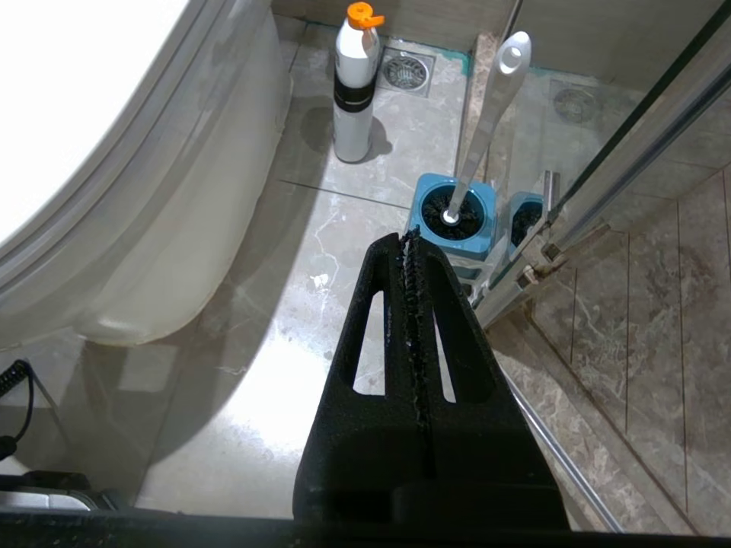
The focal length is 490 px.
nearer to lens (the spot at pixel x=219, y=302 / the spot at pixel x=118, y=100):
spot at pixel x=118, y=100
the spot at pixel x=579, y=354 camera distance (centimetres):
65.8
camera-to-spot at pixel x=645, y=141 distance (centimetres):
29.3
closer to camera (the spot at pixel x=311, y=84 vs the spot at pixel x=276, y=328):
spot at pixel x=276, y=328
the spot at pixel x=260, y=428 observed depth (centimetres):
62.4
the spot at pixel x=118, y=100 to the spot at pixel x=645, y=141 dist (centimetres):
32.4
